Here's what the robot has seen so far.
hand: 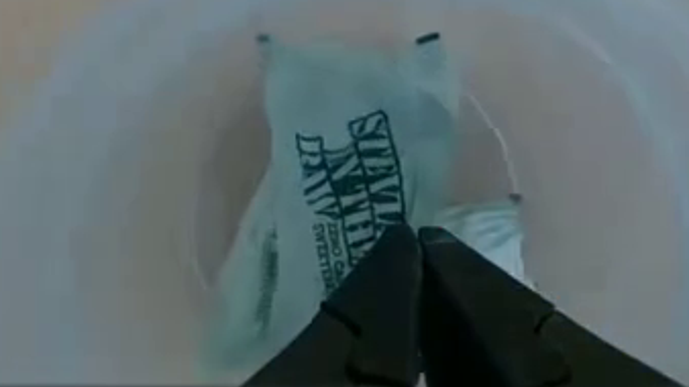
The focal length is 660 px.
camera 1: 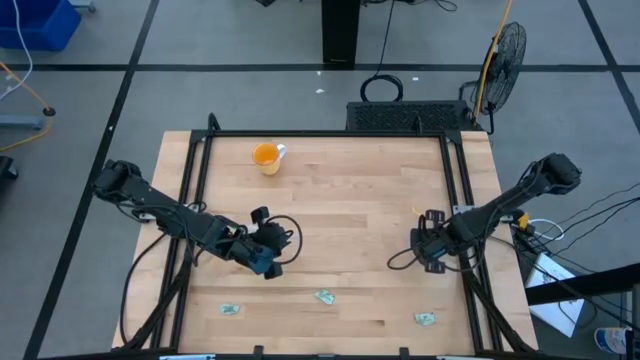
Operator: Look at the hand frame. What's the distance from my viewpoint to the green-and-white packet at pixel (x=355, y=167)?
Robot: ~11.7 centimetres
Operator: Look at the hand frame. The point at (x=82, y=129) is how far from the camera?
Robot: ~12.0 centimetres
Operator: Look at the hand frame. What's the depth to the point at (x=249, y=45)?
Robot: ~11.9 centimetres
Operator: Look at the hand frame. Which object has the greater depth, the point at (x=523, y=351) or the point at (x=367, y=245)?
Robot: the point at (x=367, y=245)
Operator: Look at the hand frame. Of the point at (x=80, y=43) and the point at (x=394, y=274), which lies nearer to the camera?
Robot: the point at (x=394, y=274)
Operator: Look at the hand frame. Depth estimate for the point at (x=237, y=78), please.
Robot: ~12.1 centimetres
